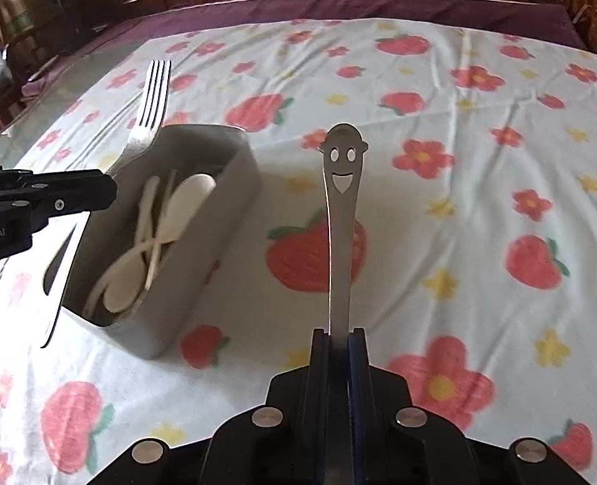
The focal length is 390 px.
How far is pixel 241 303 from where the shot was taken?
28.6 centimetres

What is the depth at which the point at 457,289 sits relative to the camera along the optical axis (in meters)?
0.26

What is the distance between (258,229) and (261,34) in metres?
0.47

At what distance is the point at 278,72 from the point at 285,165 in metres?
0.21

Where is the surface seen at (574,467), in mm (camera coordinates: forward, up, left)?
(160, -139, -165)

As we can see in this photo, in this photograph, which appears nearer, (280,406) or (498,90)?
(280,406)

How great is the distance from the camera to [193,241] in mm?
281

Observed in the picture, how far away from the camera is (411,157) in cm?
34.7

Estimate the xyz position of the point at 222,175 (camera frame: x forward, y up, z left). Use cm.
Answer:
(29.7, 5.2, 6.0)

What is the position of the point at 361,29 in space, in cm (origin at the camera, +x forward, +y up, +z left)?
(55.8, 35.2, -9.7)

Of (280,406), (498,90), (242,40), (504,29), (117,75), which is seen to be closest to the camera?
(280,406)

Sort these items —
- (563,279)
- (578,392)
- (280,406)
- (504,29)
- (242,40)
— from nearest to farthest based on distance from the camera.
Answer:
(280,406)
(578,392)
(563,279)
(242,40)
(504,29)

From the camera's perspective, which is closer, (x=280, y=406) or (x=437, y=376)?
(x=280, y=406)

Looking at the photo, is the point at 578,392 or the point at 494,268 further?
the point at 494,268

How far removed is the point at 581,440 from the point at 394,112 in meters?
0.36

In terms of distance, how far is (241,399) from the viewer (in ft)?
0.79

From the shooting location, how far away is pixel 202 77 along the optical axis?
54.6 centimetres

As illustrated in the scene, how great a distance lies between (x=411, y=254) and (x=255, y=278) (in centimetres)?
12.1

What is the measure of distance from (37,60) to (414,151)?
182.5cm

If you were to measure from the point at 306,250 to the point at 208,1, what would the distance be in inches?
56.97

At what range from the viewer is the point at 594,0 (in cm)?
60.4

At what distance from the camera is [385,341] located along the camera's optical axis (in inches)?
9.66

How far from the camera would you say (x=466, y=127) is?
36.0cm
